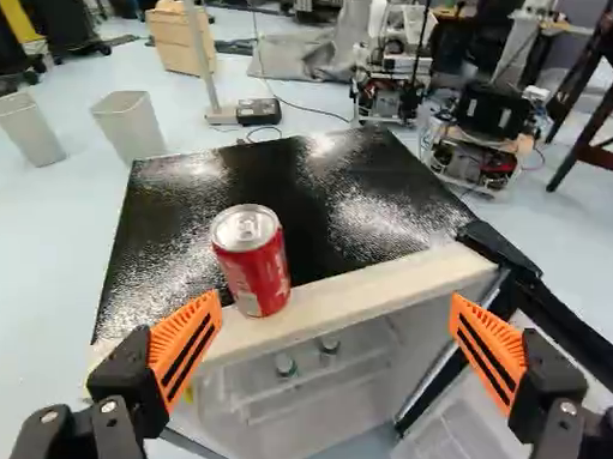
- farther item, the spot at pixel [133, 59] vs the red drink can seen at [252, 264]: The spot at pixel [133, 59]
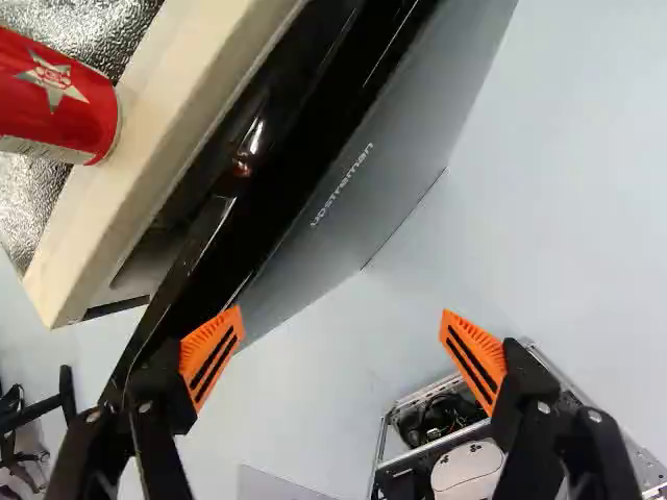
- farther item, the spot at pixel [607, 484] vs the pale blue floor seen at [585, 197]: The pale blue floor seen at [585, 197]
